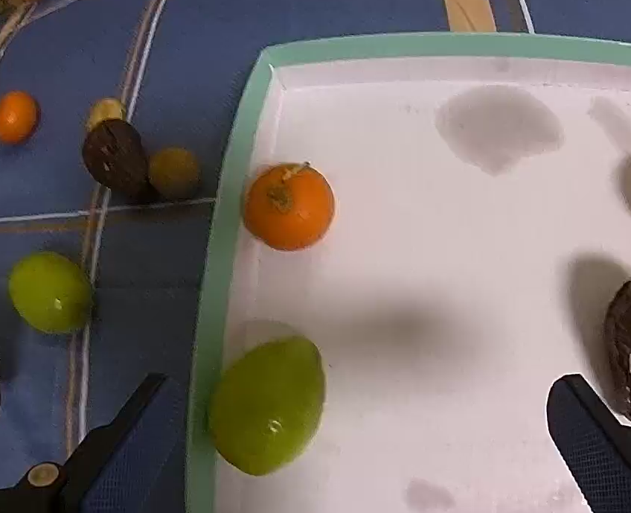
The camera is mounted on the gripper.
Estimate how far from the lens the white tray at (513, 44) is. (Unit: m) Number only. 0.182
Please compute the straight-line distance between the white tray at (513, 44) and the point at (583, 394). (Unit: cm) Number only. 16.5
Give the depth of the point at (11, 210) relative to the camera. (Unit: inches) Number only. 10.1
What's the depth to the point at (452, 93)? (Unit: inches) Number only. 8.1
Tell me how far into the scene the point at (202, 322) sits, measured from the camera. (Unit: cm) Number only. 16.6
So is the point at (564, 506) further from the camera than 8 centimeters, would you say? Yes.
